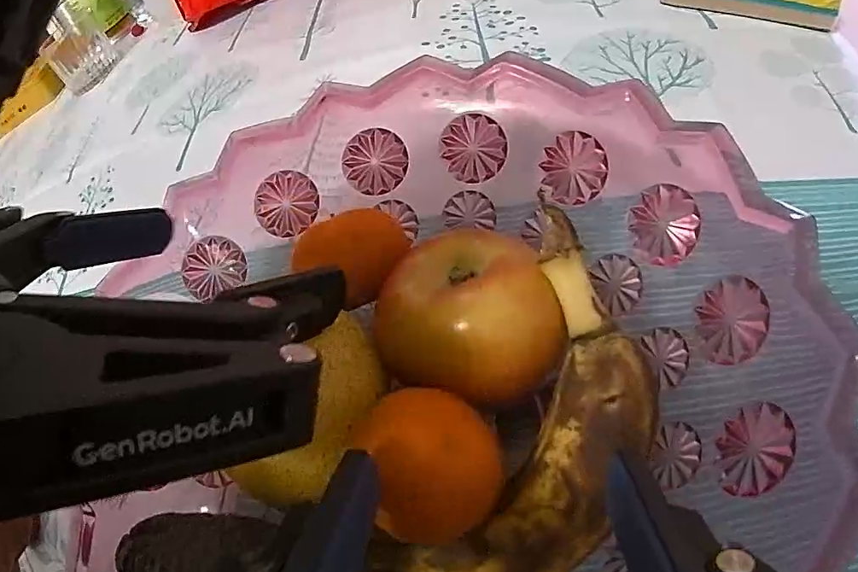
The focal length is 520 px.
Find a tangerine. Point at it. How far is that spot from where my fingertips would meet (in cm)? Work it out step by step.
Where the fingertips would meet: pixel (496, 468), depth ≈ 12.9 cm
Tangerine: pixel (440, 463), depth ≈ 13.1 cm
Forward = object depth − fingertip depth = 13.1 − 12.9 = 0.2 cm
Right of the fingertips ≈ -1.4 cm
Down from the fingertips ≈ -0.1 cm
Total distance = √(forward² + right² + down²) = √(0.2² + (-1.4)² + (-0.1)²) = 1.4 cm
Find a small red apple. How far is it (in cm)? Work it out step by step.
Location: (469, 312)
Opposite edges: (381, 289), (566, 340)
Size in the image = √((566 − 381)² + (340 − 289)²) = 192 px
Physical size ≈ 6.1 cm
Depth = focal length × physical size ÷ size in the image = 520 × 6.1 ÷ 192 = 16.5 cm
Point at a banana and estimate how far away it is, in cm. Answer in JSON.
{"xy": [549, 521], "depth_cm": 14.0}
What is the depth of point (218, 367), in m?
0.09
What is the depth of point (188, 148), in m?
0.32
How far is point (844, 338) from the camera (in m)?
0.12
